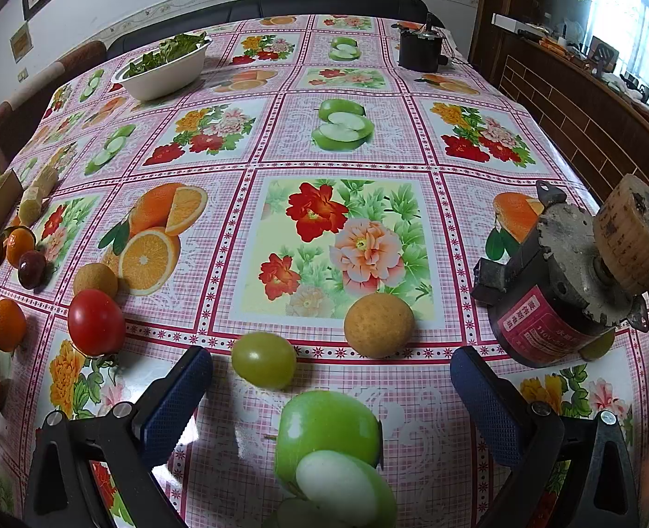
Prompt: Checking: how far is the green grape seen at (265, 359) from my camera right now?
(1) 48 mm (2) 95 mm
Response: (2)

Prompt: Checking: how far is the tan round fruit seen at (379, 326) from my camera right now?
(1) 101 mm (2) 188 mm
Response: (1)

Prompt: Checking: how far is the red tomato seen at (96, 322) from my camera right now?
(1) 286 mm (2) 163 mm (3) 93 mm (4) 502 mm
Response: (3)

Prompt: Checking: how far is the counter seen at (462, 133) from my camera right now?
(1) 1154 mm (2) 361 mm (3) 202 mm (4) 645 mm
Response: (3)

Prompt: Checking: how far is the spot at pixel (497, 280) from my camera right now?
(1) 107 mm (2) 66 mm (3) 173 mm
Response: (1)

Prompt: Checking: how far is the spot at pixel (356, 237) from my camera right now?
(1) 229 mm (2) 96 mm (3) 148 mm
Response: (3)

